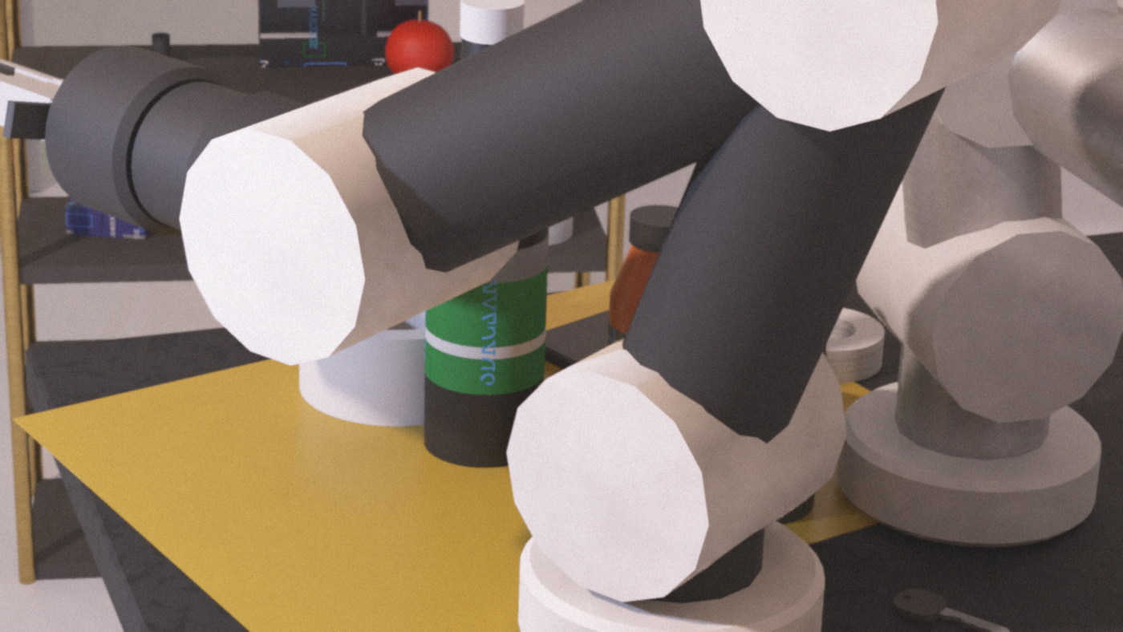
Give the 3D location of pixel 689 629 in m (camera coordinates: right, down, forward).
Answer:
(0.053, 0.130, 1.091)

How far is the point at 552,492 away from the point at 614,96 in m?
0.183

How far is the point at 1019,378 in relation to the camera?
1219 mm

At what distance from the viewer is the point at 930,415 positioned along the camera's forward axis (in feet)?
4.110

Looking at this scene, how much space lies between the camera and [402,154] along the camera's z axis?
3.500 ft

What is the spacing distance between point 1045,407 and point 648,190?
2.484 m

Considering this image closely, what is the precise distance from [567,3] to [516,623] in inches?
136.36

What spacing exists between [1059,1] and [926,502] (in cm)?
30.5

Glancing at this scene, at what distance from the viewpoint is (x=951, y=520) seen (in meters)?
1.236

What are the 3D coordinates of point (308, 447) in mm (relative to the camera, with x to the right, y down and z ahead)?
(-127, 66, 1320)

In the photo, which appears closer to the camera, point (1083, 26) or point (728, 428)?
point (728, 428)

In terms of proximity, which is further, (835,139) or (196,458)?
(196,458)

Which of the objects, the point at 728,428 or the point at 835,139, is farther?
the point at 728,428

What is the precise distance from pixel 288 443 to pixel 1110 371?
0.455 m

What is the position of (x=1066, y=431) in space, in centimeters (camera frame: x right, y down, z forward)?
(24.6, 5.6, 128.3)

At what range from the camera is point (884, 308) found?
126.2cm

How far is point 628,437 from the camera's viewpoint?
1069mm

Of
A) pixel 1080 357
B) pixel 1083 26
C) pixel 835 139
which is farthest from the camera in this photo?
pixel 1080 357

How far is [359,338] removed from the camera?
1.094 meters

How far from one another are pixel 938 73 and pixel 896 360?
1.664ft

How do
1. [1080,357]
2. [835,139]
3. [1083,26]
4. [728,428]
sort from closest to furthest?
[835,139] < [728,428] < [1083,26] < [1080,357]

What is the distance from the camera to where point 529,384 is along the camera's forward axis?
1.298 meters

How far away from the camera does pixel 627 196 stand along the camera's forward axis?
367.3 centimetres
